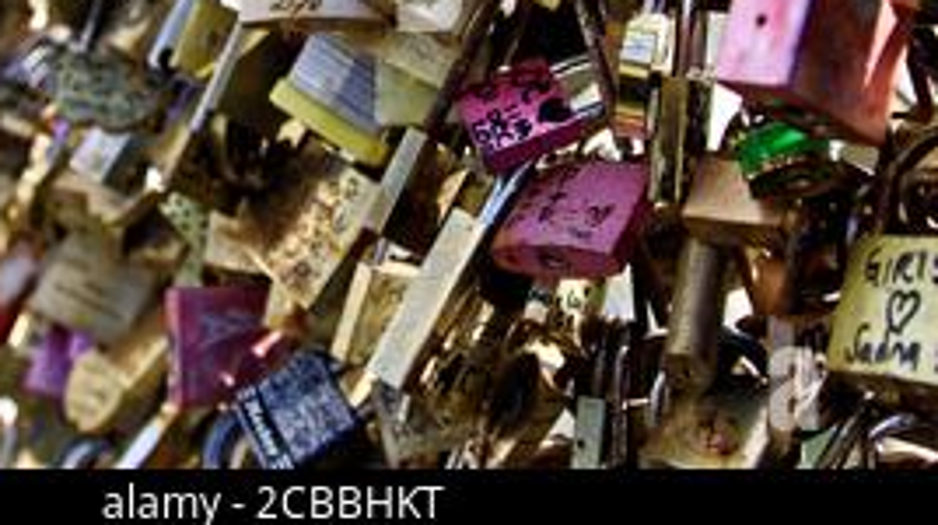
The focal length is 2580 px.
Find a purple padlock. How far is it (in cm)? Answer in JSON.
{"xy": [575, 222], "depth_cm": 61.3}
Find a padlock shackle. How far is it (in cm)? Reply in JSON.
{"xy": [922, 152], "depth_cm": 57.3}
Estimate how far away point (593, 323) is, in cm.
66.9
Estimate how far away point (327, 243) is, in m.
0.734
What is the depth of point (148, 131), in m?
0.843
